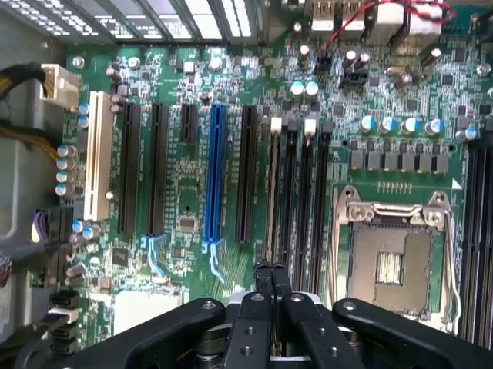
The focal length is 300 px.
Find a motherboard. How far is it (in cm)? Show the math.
Pixel: (216, 161)
Edge pixels: (58, 186), (467, 169)
Apparent size = √((467 - 58)² + (186 - 169)²) = 409 px
Actual size ≈ 27.1 cm
Depth = focal length · actual size / apparent size = 300 · 27.1 / 409 = 19.9 cm
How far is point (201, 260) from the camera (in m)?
0.208
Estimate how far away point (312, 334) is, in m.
0.084
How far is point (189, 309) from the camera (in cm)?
9.9
